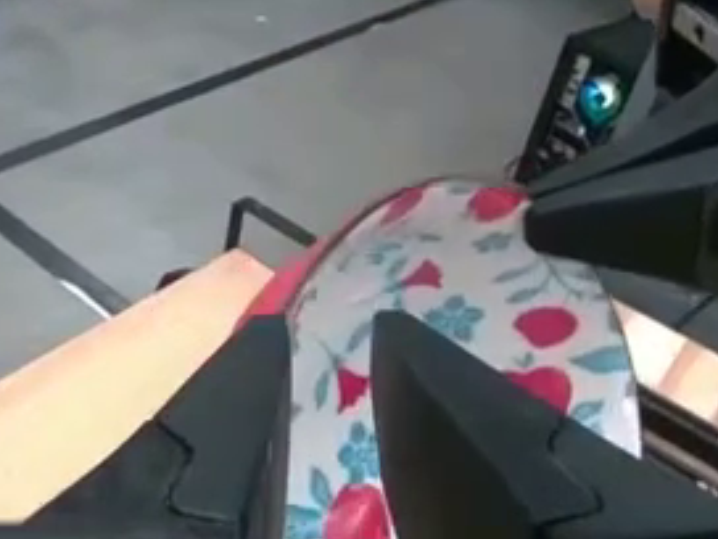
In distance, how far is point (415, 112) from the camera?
3074 millimetres

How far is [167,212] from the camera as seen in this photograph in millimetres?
2259

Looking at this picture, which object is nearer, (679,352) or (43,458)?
(43,458)

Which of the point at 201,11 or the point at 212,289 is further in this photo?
the point at 201,11

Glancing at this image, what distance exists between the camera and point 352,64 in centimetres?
328.9

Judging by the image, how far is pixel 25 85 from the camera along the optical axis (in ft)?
8.58

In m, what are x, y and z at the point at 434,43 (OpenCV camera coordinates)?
(0.310, -0.955, 3.612)

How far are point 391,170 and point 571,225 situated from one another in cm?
254.0

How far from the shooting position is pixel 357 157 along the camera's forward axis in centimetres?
272.6

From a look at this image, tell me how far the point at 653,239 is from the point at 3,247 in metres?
2.03

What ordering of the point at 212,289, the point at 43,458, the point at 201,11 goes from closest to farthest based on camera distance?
the point at 43,458
the point at 212,289
the point at 201,11

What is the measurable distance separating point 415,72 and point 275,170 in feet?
3.38

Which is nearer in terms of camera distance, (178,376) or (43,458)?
(43,458)

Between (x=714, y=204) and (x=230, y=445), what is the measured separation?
14.6cm

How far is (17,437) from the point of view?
34.2cm

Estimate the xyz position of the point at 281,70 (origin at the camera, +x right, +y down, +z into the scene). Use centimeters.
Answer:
(-29.3, -73.9, 311.7)

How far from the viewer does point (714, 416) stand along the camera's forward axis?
67.6 centimetres

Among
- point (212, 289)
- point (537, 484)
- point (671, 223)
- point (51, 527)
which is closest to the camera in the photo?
point (51, 527)

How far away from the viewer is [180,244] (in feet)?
7.11

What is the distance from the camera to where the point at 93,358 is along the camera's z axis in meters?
0.39

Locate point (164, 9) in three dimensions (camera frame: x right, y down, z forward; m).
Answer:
(-0.786, -1.052, 3.331)

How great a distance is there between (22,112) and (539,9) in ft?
9.02
